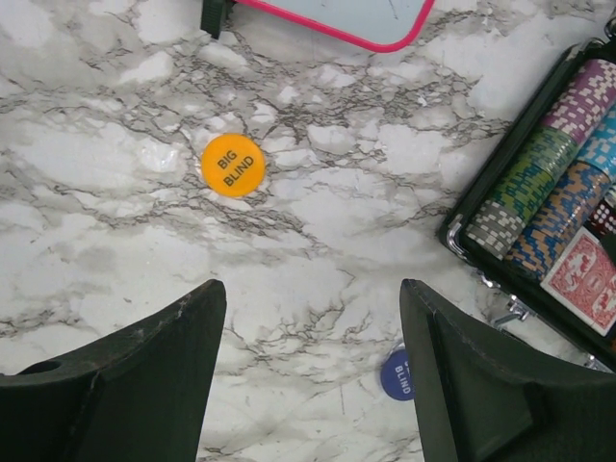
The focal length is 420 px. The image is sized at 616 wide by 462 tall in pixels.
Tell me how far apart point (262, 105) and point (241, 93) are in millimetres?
18

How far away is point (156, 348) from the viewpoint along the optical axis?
0.090m

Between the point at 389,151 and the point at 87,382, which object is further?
the point at 389,151

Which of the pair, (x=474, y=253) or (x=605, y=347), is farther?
(x=605, y=347)

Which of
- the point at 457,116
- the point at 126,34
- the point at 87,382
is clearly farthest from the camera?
the point at 457,116

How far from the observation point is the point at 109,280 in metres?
0.334

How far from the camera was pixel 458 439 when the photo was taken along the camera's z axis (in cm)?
8.3

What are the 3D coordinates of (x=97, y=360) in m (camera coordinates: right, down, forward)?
(-0.039, 0.024, 0.079)

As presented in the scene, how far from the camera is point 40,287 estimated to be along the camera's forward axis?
328 mm

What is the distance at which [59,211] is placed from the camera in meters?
0.323

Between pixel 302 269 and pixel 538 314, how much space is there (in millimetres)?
205

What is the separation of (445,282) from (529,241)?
8.0 centimetres

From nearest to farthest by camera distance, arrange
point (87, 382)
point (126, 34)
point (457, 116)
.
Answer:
point (87, 382)
point (126, 34)
point (457, 116)

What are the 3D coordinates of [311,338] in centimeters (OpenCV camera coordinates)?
(0.4, 9.3, 35.9)

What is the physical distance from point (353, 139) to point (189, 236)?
154mm

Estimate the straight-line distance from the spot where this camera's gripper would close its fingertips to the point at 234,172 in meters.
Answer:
0.201

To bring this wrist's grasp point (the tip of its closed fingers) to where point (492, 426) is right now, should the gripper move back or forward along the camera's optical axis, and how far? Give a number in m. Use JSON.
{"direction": "back", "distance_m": 0.083}

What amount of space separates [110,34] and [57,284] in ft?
0.626

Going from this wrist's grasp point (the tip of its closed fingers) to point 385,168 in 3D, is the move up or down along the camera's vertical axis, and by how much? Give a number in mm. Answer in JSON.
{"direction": "up", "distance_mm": 73}

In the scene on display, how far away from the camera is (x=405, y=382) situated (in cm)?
36.5

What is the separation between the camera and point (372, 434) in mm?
379

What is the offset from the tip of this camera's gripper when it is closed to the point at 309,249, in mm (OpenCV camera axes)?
(-1, -5, 200)

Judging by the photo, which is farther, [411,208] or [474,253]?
[411,208]

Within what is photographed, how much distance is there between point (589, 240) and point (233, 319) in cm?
31.8

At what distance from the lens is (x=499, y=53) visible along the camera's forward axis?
0.346 metres

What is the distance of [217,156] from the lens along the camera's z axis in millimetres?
326

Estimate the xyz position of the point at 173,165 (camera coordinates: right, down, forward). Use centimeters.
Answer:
(-10.2, -5.1, 32.7)
